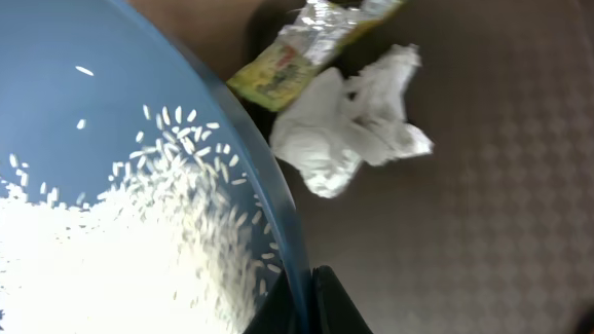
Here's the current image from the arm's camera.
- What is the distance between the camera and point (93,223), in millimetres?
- about 144 mm
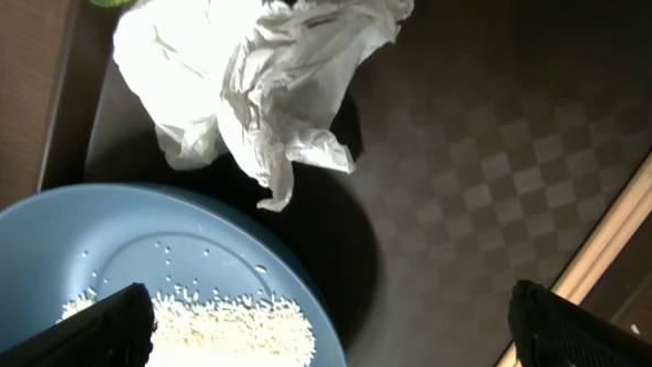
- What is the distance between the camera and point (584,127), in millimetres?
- about 170 mm
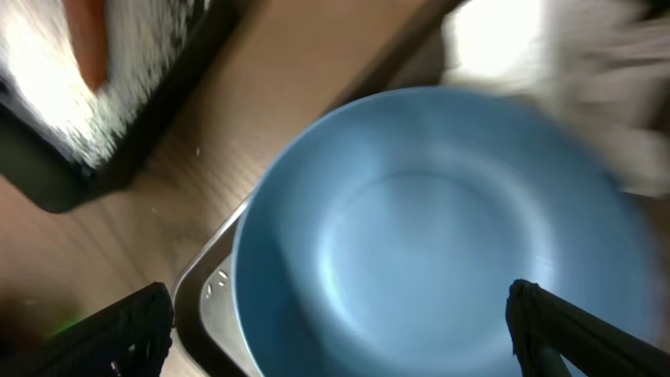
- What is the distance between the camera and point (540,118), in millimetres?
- about 178 mm
